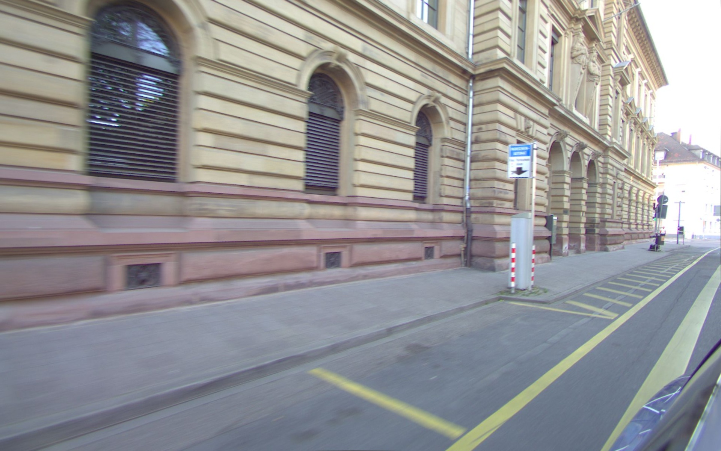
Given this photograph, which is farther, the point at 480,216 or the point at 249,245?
the point at 480,216

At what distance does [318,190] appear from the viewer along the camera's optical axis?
792cm

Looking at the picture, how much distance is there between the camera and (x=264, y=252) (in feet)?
20.6

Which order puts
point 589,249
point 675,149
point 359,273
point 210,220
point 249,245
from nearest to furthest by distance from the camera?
point 210,220 < point 249,245 < point 359,273 < point 589,249 < point 675,149

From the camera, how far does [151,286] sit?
5.17 metres

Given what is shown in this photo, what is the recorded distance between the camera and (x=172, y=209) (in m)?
5.66

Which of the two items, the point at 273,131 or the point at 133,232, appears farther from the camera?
the point at 273,131

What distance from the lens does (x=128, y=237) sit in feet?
15.7

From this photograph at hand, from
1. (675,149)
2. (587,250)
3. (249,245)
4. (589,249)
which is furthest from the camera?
(675,149)

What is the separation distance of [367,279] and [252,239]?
9.19 feet

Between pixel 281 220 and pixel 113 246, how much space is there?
258 centimetres

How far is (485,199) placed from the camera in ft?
36.0

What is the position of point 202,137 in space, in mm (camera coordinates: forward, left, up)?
(5656, 2321, 1223)

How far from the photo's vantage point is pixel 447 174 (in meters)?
10.6

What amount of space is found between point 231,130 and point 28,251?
2984 mm

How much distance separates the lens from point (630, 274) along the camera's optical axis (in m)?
11.4

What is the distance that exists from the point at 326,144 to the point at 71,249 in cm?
488

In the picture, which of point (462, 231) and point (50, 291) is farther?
point (462, 231)

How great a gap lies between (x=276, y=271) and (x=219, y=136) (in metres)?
2.35

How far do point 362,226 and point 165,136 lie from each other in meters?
4.05

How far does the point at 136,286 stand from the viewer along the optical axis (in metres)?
5.04

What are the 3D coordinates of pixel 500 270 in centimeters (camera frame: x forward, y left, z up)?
(1040, -404, -131)

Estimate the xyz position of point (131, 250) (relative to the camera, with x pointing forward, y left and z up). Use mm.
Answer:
(4962, 2987, -371)
